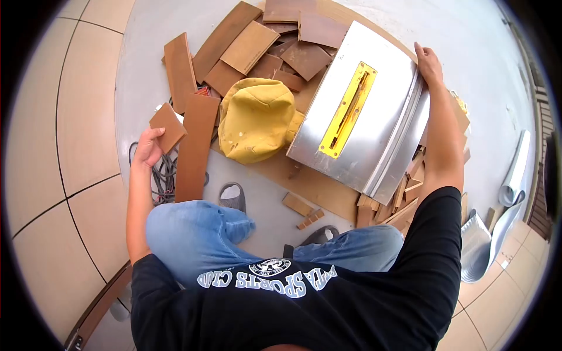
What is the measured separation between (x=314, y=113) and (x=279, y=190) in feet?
1.342

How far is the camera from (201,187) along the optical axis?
682 millimetres

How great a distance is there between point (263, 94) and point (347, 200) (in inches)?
20.60

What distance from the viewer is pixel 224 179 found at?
28.47 inches

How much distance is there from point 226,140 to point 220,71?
26.7cm

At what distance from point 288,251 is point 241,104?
464mm

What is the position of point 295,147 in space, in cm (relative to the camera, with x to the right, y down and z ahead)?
(2.6, -6.6, 39.2)

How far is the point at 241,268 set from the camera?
1.000 ft

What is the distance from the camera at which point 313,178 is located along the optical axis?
69.9 centimetres

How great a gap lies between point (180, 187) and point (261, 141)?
1.333 feet

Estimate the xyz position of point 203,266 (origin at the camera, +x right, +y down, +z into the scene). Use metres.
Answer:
(-0.171, 0.191, 0.327)

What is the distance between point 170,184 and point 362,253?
0.796 metres

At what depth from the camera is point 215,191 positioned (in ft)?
2.430

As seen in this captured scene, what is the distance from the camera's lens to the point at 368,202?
709 mm

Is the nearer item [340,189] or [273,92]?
[273,92]

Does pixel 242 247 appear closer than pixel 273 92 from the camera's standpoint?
No

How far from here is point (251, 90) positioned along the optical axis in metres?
0.483

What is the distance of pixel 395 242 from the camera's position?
385 mm

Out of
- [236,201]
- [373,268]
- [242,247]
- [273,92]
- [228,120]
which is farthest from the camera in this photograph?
[242,247]

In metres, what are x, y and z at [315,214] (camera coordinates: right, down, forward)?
(0.136, 0.155, 0.738)

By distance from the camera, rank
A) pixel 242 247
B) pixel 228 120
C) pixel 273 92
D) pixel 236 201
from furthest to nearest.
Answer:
1. pixel 242 247
2. pixel 236 201
3. pixel 228 120
4. pixel 273 92

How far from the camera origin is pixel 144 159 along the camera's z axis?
359mm

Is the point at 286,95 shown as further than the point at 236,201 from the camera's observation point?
No
